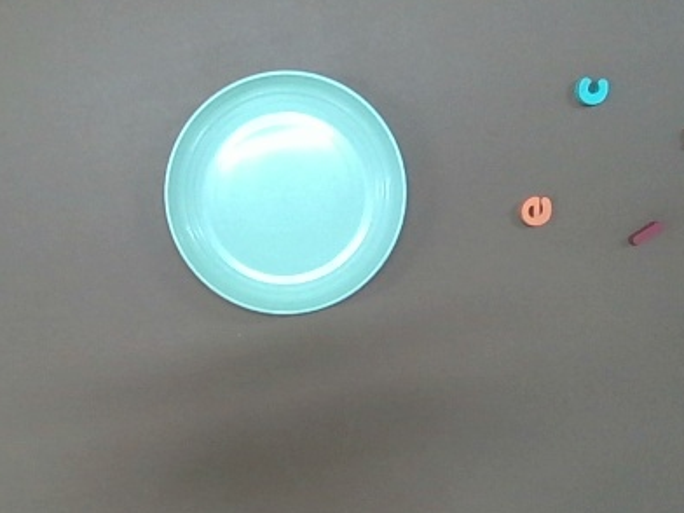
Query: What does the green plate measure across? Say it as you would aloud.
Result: one hundred ninety-nine millimetres
